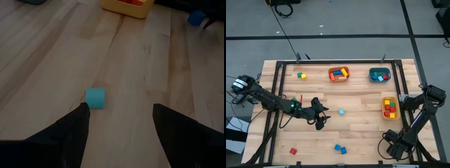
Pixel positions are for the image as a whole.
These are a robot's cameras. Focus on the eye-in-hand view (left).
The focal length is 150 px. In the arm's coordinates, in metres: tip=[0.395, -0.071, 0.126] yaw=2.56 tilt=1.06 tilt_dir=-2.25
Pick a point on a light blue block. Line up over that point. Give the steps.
Light blue block: at (95, 98)
Where the gripper would land: (103, 157)
Offset right in the image ~ -0.017 m
Offset up in the image ~ 0.081 m
Image right, in the arm's axes = (cos(yaw), sin(yaw)) = (cos(2.56), sin(2.56)) = (-0.836, 0.549)
Image up, in the arm's axes = (-sin(yaw), cos(yaw)) = (-0.549, -0.836)
Move = offset right * image right + offset up * image up = -0.017 * (-0.836, 0.549) + 0.081 * (-0.549, -0.836) = (-0.030, -0.077) m
Goal = tip + move = (0.395, -0.071) + (-0.030, -0.077) = (0.365, -0.148) m
Distance to move = sqrt((-0.030)**2 + (-0.077)**2) = 0.083 m
Already lined up (within 0.02 m)? 0.083 >= 0.02, so no
